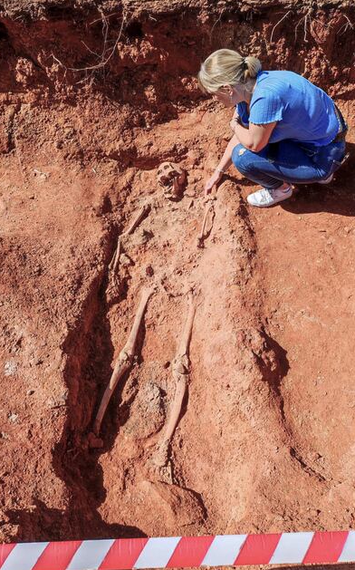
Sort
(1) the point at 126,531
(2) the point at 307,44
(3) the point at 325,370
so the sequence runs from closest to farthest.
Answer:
(1) the point at 126,531, (3) the point at 325,370, (2) the point at 307,44

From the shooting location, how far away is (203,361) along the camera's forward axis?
3.85 metres

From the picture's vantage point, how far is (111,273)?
14.2 ft

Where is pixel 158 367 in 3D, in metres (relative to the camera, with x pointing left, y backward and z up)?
(0.14, -3.94, -0.64)

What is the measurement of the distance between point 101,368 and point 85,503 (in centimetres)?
102

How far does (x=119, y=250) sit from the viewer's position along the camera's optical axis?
14.6 ft

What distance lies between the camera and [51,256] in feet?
13.8

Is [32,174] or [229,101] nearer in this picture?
[229,101]

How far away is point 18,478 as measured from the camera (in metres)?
3.09

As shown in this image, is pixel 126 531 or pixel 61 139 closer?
pixel 126 531

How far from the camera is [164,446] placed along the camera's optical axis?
3523mm

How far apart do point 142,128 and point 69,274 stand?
1772 millimetres

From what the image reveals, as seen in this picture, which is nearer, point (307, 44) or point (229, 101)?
point (229, 101)

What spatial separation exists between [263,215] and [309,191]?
496mm

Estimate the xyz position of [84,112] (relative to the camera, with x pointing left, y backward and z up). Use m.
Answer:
(0.90, -4.88, 1.66)

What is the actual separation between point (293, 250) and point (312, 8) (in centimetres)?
214

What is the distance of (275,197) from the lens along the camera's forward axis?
4.45 m

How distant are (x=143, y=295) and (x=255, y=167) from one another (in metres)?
1.42

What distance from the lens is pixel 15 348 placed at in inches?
145

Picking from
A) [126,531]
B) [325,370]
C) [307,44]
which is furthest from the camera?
[307,44]

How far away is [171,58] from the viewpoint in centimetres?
469

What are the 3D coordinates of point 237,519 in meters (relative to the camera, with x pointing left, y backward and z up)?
(-0.37, -3.11, -1.44)

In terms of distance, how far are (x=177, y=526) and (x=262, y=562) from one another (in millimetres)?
747
